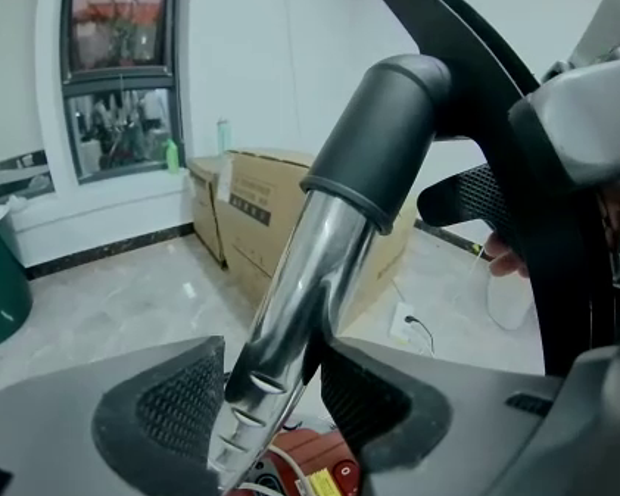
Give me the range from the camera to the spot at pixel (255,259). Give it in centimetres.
Its depth is about 77.2cm.
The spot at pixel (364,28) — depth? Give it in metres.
Its depth is about 1.489m.
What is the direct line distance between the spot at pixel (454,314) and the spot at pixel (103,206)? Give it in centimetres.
About 202.0cm apart.
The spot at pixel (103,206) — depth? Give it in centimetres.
About 94.1cm.
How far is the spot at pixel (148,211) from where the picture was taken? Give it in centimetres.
It's 115.0cm away.
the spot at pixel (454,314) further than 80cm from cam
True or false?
true
